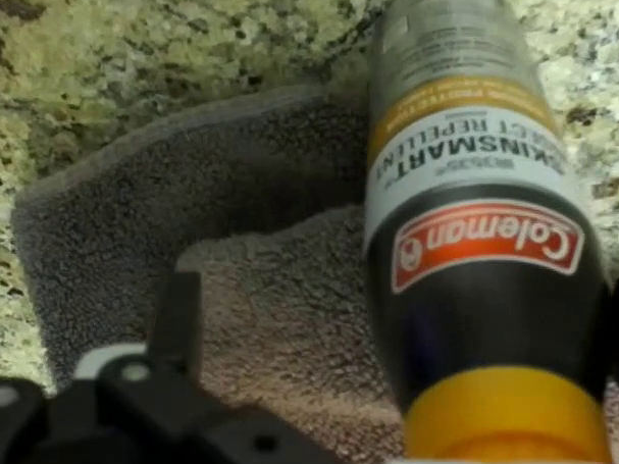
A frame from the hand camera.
### Given 3 inches, is the silver bottle at (x=474, y=157) nearer the camera than that?
No

### whats closer to the camera pixel (x=42, y=400) or pixel (x=338, y=123)
pixel (x=42, y=400)

### How far is pixel (x=472, y=293) from where the picture was taken (inches)? Digits only.
5.7

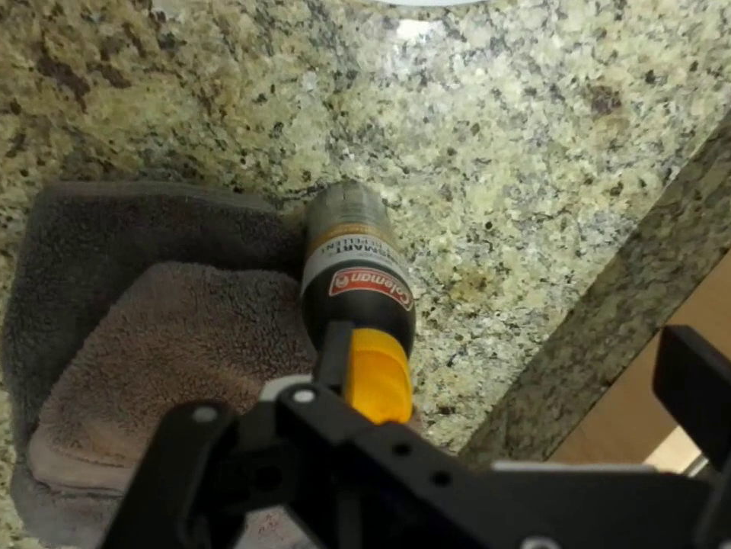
### Given 30 inches, is pixel (x=640, y=345) nearer the camera than that?
Yes

### whats closer to the camera pixel (x=378, y=37) or the bottle at (x=355, y=260)
bottle at (x=355, y=260)

### How far is pixel (x=643, y=287) from where the picture was taken (inches)? Digits only.
14.1

